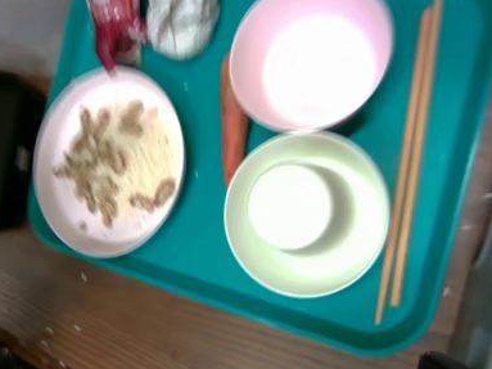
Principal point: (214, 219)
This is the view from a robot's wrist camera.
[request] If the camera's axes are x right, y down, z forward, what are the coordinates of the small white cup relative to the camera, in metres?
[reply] (0.049, -0.016, 0.266)
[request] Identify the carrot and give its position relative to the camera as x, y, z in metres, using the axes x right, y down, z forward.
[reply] (0.017, -0.086, 0.354)
